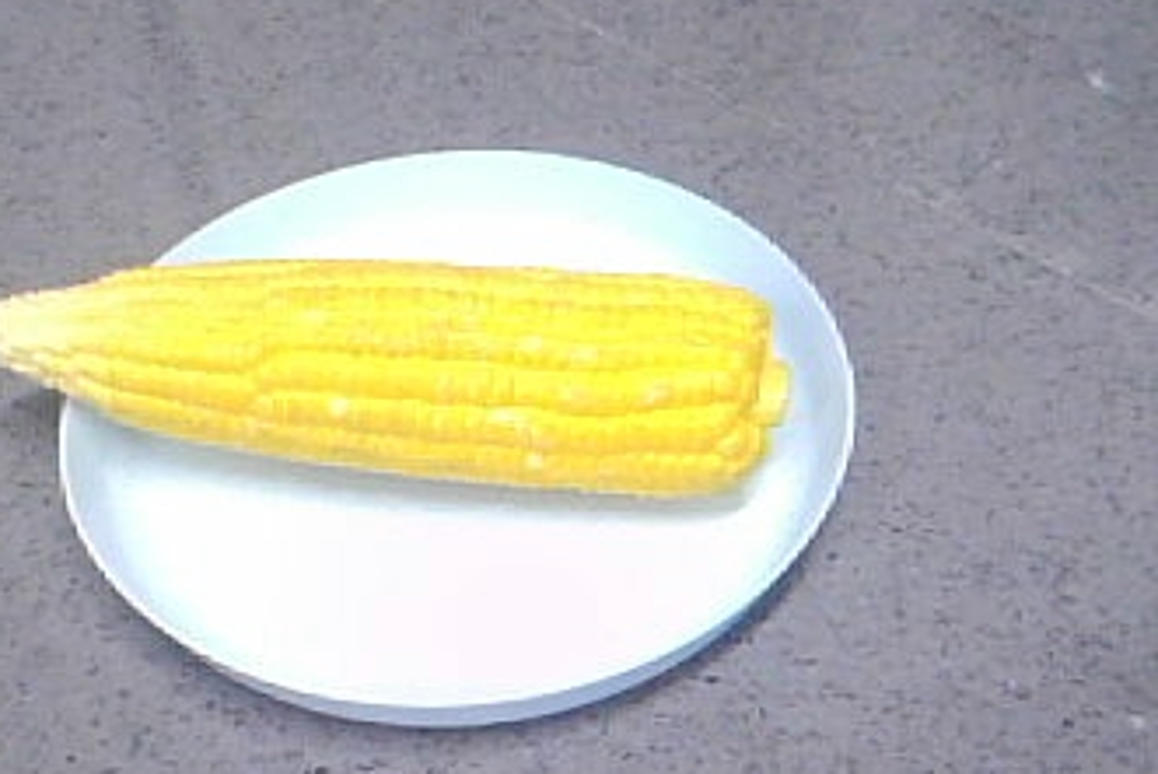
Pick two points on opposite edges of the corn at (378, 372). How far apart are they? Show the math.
Physical span: about 4.5 cm
Opposite edges: (372, 466), (386, 263)
Span in the image = sqrt((386 - 372)^2 + (466 - 263)^2) = 203 px
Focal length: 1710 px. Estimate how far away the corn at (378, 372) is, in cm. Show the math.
Distance from the camera = focal length * physical span / span in the image = 1710 * 4.5 / 203 = 37.9 cm
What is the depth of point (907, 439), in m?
0.407
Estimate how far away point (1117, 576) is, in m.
0.376
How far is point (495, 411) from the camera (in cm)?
36.7
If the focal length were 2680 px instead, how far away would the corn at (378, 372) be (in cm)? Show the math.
Distance from the camera = focal length * physical span / span in the image = 2680 * 4.5 / 203 = 59.4 cm
